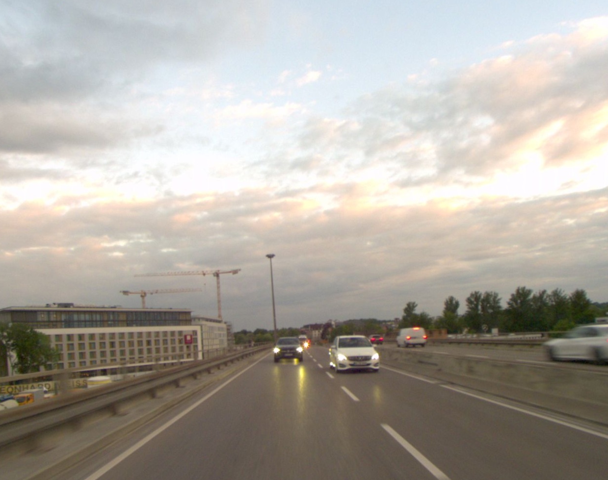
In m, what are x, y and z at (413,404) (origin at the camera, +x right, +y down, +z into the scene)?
(2.49, 3.74, 9.74)

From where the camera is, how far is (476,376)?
42.5ft

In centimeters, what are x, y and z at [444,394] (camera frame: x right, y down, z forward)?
(364, 401, 1120)

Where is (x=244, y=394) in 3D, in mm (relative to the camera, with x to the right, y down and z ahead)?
(-1790, 4510, 12411)

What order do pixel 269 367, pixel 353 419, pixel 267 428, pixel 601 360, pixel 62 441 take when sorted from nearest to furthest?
1. pixel 62 441
2. pixel 267 428
3. pixel 353 419
4. pixel 601 360
5. pixel 269 367

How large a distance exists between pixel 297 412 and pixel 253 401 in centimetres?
237

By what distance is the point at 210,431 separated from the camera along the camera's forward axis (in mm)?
7516

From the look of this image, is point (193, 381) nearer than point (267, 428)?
No

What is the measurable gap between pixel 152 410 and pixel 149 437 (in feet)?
6.39

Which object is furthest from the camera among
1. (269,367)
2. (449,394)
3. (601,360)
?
(269,367)

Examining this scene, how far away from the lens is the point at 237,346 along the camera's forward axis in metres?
28.4

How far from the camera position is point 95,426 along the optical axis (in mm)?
6993

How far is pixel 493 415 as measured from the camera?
8.24 meters

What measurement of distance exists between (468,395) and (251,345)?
94.8ft

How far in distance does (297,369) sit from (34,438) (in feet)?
53.8

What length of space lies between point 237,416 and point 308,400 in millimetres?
2478

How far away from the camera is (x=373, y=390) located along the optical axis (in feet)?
41.4

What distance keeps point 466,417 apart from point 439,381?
6.22 m

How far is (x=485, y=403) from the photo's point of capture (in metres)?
9.68

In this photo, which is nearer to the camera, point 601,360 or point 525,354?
point 601,360

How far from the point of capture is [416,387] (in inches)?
505

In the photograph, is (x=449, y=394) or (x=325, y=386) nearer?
(x=449, y=394)

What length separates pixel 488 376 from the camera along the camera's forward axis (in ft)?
40.1
